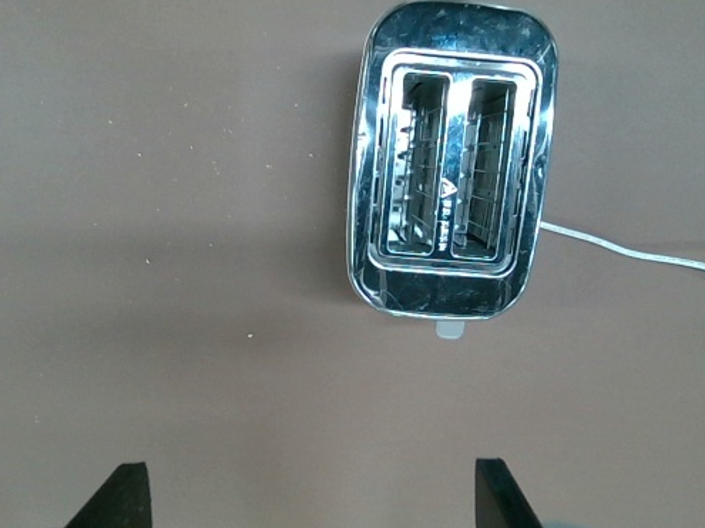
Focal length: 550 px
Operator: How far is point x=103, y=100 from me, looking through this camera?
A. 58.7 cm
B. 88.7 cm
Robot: A
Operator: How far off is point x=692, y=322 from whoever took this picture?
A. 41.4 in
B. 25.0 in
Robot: B
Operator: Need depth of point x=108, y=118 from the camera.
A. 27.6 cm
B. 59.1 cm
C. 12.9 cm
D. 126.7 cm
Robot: B
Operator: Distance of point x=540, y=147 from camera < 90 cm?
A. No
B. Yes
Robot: B
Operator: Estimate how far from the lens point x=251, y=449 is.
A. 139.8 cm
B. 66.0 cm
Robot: B
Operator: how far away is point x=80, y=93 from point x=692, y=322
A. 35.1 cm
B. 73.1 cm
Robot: B
